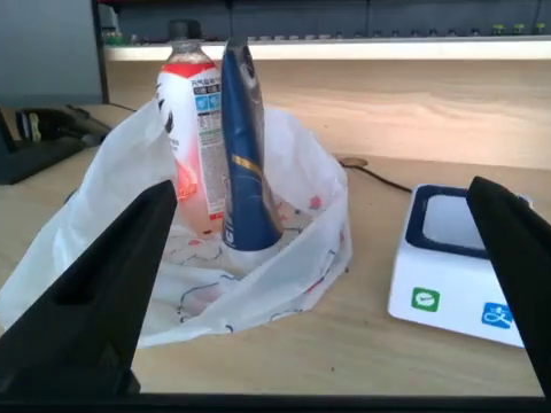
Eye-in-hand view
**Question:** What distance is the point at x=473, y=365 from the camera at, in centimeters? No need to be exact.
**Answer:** approx. 24 centimeters

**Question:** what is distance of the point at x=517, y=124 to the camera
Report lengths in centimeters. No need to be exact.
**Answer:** approx. 50 centimeters

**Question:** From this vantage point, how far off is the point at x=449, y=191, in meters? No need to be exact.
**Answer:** approx. 0.32 meters

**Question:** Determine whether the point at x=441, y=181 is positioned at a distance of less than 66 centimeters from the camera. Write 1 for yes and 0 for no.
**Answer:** 1

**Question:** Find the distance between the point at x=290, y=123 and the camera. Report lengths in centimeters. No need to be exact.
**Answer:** approx. 44 centimeters

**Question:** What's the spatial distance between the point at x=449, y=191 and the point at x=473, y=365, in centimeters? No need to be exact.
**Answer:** approx. 15 centimeters

